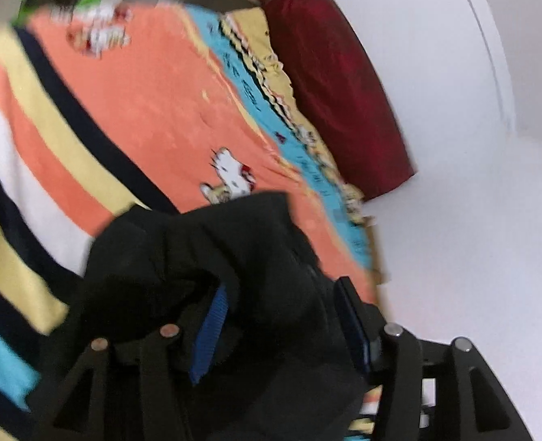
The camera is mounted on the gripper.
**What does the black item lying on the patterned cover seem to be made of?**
It seems to be made of soft fabric.

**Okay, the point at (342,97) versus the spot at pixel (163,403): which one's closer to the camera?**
the spot at pixel (163,403)

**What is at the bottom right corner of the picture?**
A black gripper finger

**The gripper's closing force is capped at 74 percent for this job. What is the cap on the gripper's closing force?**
The closing force is capped at 74 percent.

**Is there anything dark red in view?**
Yes, there is a dark red object near the top.

